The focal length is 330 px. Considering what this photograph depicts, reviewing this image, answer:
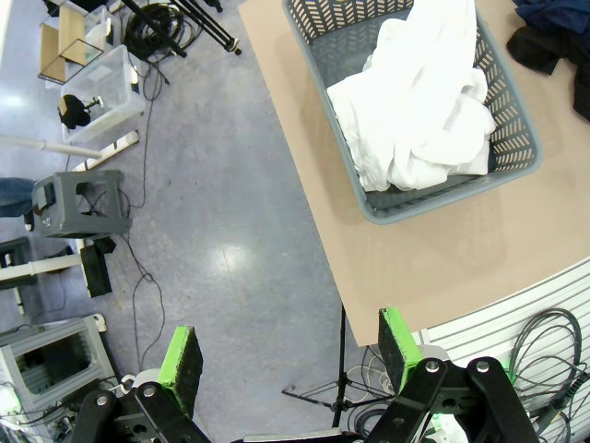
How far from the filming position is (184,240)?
1.507m

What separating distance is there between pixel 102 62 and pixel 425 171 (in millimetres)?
1795

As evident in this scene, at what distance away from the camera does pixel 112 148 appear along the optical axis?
5.071 ft

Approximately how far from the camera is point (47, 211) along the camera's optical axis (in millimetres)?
1204

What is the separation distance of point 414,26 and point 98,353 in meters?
1.943

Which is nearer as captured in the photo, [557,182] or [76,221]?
[557,182]

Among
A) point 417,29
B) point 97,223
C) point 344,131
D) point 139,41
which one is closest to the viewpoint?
point 417,29

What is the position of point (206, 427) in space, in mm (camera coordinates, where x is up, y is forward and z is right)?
(-1132, 1565, -488)

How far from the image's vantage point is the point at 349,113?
37.2 centimetres

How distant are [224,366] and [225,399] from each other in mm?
198

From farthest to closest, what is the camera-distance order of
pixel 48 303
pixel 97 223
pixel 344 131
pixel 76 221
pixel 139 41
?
1. pixel 48 303
2. pixel 139 41
3. pixel 97 223
4. pixel 76 221
5. pixel 344 131

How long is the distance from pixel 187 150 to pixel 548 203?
1.426m

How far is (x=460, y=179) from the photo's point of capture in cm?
42.8

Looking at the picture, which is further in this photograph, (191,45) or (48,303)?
(48,303)

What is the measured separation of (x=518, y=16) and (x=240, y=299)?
4.653ft

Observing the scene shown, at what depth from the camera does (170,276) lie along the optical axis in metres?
1.541

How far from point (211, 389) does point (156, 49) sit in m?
1.801

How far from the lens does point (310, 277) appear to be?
1387mm

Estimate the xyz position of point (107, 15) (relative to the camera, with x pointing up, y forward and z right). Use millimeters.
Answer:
(1219, 1456, -1093)

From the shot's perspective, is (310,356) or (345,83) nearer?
(345,83)

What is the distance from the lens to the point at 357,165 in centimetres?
40.7

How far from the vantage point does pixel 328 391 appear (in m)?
1.403

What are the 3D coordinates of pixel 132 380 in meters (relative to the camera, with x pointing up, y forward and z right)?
(-0.891, 1.591, -0.918)
